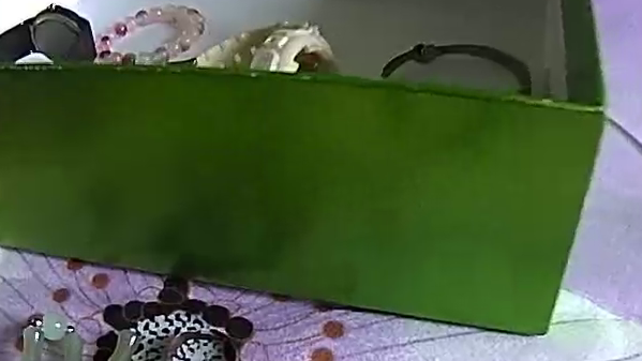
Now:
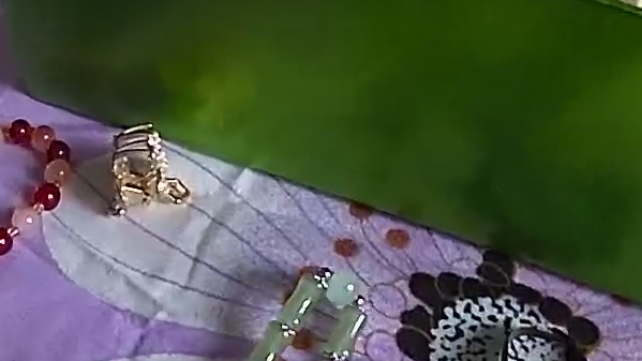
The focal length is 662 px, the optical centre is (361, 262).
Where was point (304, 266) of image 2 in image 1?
[30, 315]
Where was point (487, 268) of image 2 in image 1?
[166, 292]
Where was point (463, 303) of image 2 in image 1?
[143, 323]
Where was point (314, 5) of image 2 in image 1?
out of view
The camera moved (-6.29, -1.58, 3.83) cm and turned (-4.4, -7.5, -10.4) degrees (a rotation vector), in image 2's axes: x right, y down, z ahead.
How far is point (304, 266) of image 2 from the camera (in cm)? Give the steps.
Same point in image 1: (30, 315)
Lens distortion: too large to triangulate
Depth ≈ 15.9 cm
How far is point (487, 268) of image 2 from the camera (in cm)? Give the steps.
Same point in image 1: (166, 292)
Lens distortion: small
Corrected for the turn = (166, 292) rotated by (4.4, 7.5, 10.4) degrees = (259, 214)
Shift in x = 259 − 487 = -228 px
Pixels from centre = 259 − 361 = -102 px
Depth = (focal length × move right − pixels from centre × move ahead) / shift = (662 × (-6.29) − (-102) × 3.83) / (-228) = (-4163.98 − (-390.66)) / (-228) = -3773.32 / (-228) = 16.5 cm
